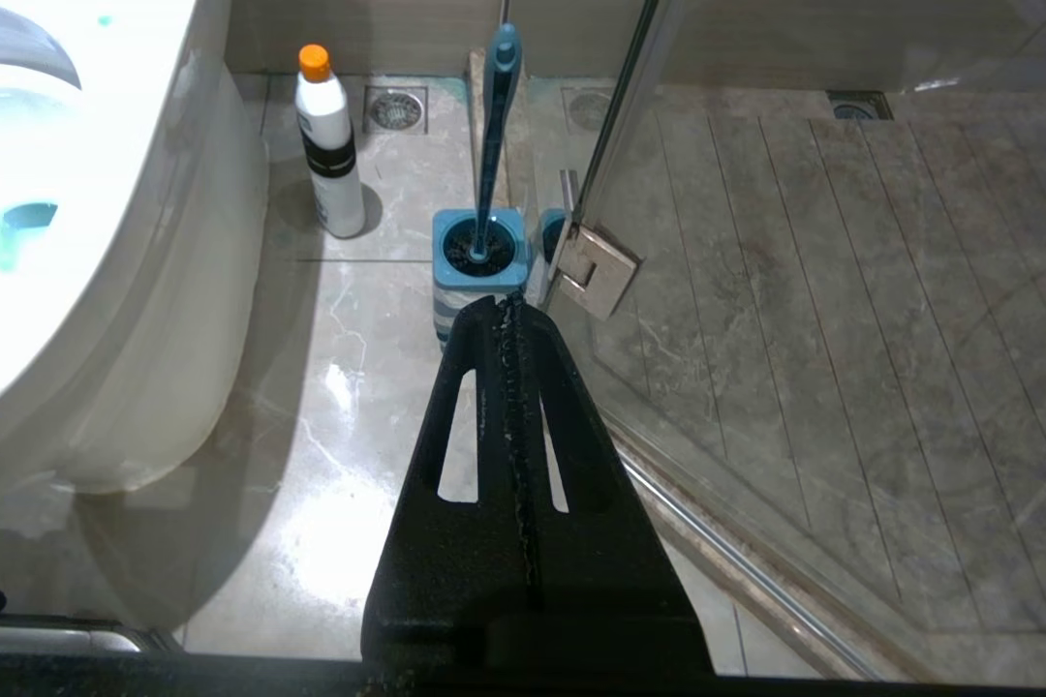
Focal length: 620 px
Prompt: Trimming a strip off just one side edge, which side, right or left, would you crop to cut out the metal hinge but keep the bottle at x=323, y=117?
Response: right

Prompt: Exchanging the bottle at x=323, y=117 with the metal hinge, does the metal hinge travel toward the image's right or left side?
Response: left

